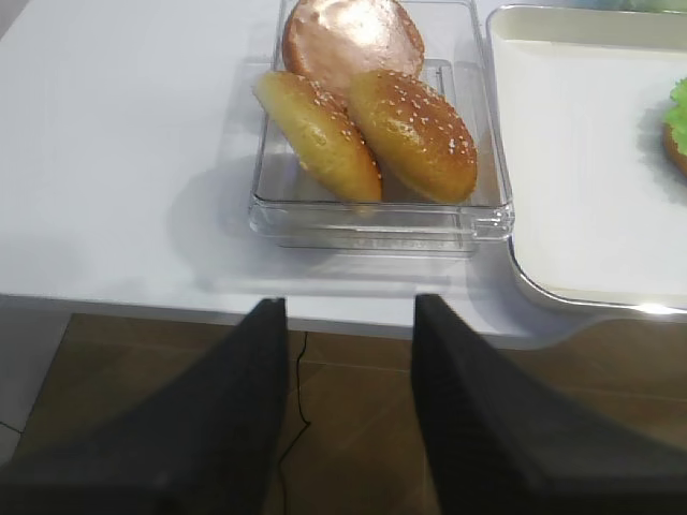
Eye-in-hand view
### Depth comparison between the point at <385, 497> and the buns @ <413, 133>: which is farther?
the point at <385, 497>

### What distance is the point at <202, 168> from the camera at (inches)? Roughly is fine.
15 inches

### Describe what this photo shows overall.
A clear plastic container holding seeded bread buns and a round, pinkish-brown item sits on a white table. To its right is a white tray with a piece of food topped with something green and leafy at the edge of the view. Two dark, blurry gripper fingers reach in from the bottom, above a brown floor with a thin black cable on it.

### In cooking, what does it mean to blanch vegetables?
Boil briefly, then cool in iced water

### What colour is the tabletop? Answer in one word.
White

